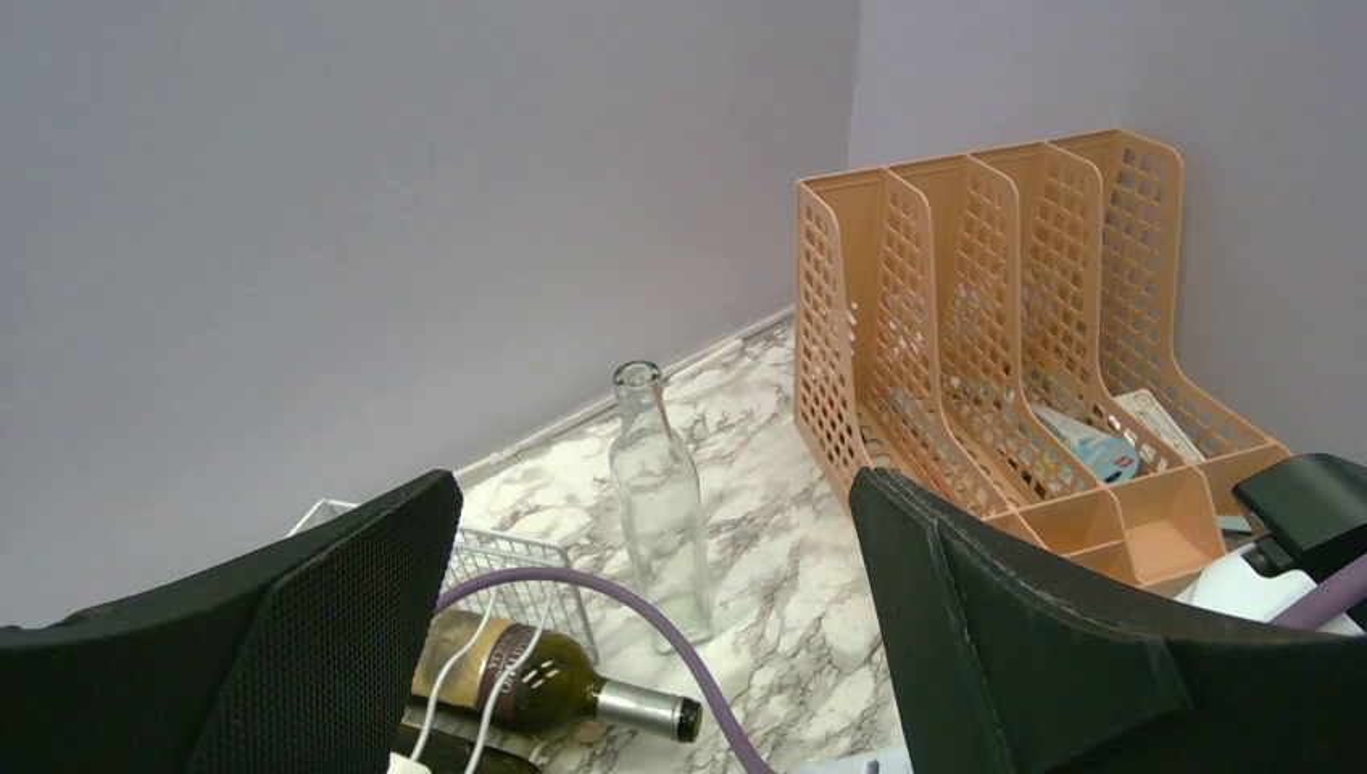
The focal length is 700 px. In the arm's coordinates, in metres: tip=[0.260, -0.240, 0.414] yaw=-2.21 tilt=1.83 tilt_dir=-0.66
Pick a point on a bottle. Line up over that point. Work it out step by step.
Bottle: pixel (652, 466)
Where the gripper would land: below the image
Error right in the image ≈ -0.028 m
Error up in the image ≈ 0.234 m
Image right, in the arm's axes = (cos(yaw), sin(yaw)) = (cos(-2.21), sin(-2.21)) = (-0.597, -0.803)
Image up, in the arm's axes = (-sin(yaw), cos(yaw)) = (0.803, -0.597)
Move = error right × image right + error up × image up = -0.028 × (-0.597, -0.803) + 0.234 × (0.803, -0.597) = (0.205, -0.117) m
Goal = tip + move = (0.260, -0.240) + (0.205, -0.117) = (0.465, -0.357) m
Distance to move = √(0.205² + (-0.117)²) = 0.236 m
Lined up before moving (within 0.02 m)? 0.236 ≥ 0.02, so no
